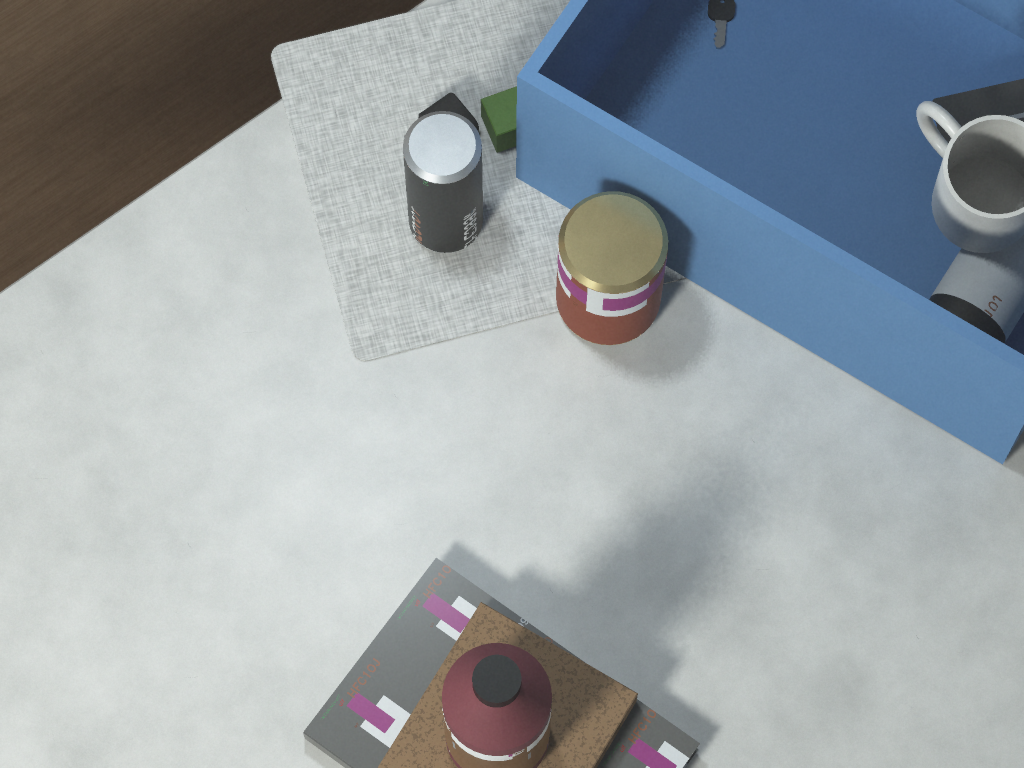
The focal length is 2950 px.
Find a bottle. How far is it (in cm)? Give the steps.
Location: (497, 708)
Opposite edges: (442, 705), (551, 705)
Size in the image = 551 − 442 = 109 px
True size ≈ 6.8 cm
Depth = focal length × true size / size in the image = 2950 × 6.8 / 109 = 184.0 cm
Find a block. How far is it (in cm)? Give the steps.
Location: (501, 118)
Opposite edges: (499, 93), (499, 151)
Size in the image = 151 − 93 = 58 px
True size ≈ 4.2 cm
Depth = focal length × true size / size in the image = 2950 × 4.2 / 58 = 213.6 cm
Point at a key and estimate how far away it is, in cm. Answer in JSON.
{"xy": [721, 18], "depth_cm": 214.8}
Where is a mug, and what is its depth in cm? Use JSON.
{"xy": [977, 178], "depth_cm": 203.5}
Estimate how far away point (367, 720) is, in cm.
196.6
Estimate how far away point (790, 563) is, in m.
2.022
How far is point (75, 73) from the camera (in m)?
2.724
